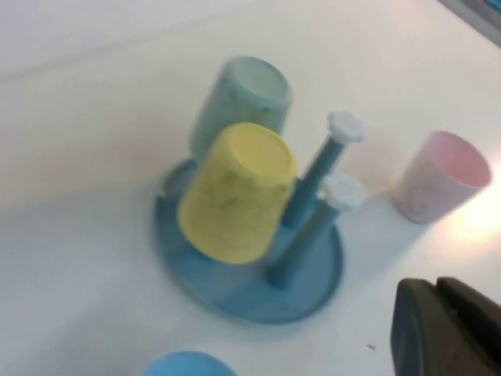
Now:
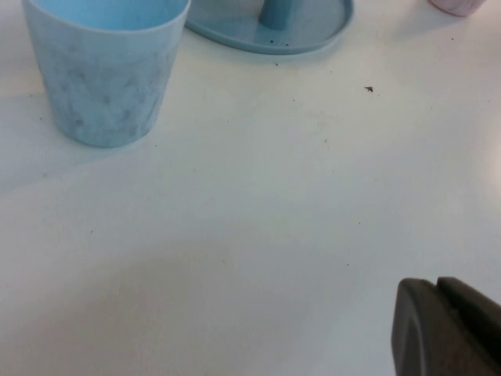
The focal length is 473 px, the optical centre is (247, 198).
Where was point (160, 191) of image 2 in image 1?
out of view
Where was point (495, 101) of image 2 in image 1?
hidden
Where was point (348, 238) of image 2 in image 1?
out of view
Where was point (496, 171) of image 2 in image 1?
out of view
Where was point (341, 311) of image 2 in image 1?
out of view
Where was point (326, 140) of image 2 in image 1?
out of view
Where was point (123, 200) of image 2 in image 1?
out of view
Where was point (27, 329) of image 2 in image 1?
out of view
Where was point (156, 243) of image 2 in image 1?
out of view
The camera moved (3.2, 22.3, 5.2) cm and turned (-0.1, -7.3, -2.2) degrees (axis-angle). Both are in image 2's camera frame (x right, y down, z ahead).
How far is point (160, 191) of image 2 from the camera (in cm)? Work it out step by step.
In image 1: out of view, so can't triangulate
Estimated depth ≈ 27.9 cm
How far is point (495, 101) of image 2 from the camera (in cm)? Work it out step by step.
In image 1: hidden, so can't triangulate
Estimated depth ≈ 42.8 cm
